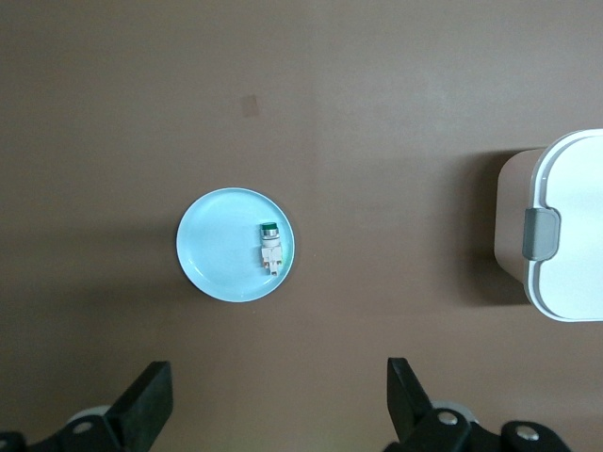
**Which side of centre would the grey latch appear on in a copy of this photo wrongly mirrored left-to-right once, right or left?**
left

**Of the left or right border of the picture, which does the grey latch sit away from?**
left

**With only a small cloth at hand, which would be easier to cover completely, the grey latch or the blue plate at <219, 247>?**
the grey latch

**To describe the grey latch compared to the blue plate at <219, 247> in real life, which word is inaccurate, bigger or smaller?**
bigger

